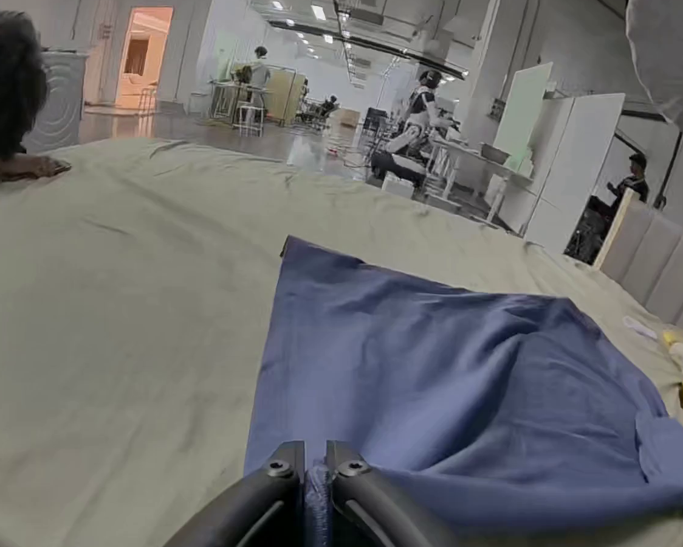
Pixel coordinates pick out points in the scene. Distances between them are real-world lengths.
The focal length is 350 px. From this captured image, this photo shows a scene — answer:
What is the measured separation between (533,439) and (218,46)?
7.779 m

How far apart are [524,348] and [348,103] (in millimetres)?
7377

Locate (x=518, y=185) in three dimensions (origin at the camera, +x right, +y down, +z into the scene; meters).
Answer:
(2.223, -1.109, 3.928)

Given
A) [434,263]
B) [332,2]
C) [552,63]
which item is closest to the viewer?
[434,263]

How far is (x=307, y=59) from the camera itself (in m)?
6.505

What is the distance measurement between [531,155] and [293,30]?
5.614 metres

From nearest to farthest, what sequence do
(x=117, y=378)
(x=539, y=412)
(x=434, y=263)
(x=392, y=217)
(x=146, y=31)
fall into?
1. (x=117, y=378)
2. (x=539, y=412)
3. (x=434, y=263)
4. (x=392, y=217)
5. (x=146, y=31)

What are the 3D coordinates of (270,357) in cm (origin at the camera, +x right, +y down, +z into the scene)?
(-6.0, 7.1, 28.4)

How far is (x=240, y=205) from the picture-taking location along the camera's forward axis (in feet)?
1.998

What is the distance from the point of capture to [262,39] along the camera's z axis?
637.9cm

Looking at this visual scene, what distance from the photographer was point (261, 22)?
20.449 feet

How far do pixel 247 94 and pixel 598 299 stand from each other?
20.555ft

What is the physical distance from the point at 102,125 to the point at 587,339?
544.9 centimetres

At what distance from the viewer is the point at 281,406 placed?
0.237m

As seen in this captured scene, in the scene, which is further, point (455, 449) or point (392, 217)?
point (392, 217)

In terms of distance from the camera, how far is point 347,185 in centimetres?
101.5

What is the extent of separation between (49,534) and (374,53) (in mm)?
7962

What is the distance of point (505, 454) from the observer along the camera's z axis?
229 mm

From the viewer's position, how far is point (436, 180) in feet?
15.769

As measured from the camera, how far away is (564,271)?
0.959 metres

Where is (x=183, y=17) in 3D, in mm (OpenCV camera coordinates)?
(-2941, -5098, 5127)

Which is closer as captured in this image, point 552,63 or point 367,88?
point 552,63

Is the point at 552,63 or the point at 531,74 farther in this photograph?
the point at 531,74
